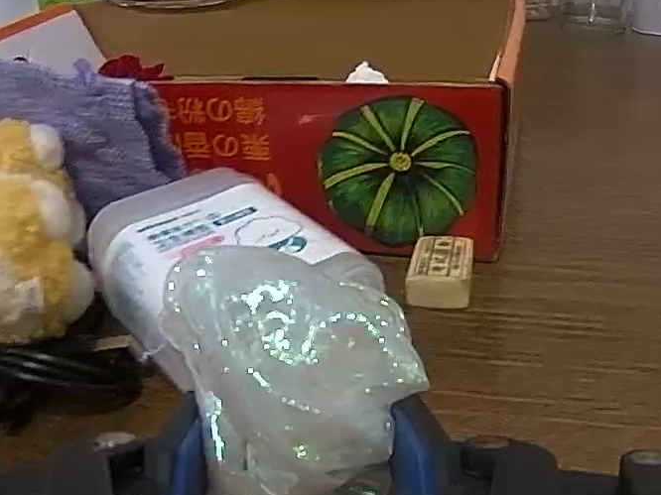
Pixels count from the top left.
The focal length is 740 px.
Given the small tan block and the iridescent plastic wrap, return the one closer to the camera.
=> the iridescent plastic wrap
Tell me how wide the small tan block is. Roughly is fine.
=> 2 centimeters
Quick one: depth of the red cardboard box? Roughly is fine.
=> 27 centimeters
